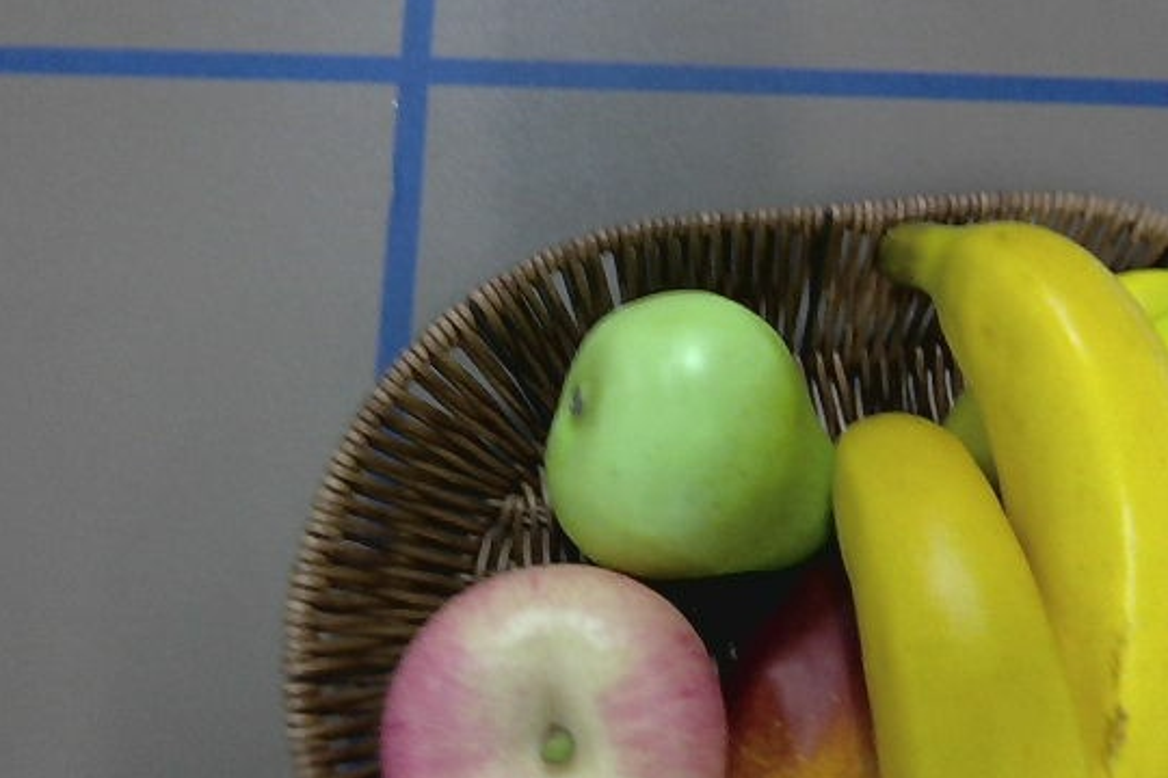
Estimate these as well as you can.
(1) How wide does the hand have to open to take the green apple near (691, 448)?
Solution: About 7.1 centimeters.
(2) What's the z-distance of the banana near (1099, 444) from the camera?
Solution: 20.1 centimeters.
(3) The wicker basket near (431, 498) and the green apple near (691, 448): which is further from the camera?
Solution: The wicker basket.
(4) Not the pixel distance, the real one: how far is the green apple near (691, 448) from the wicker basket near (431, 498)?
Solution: I get 8.5 centimeters.
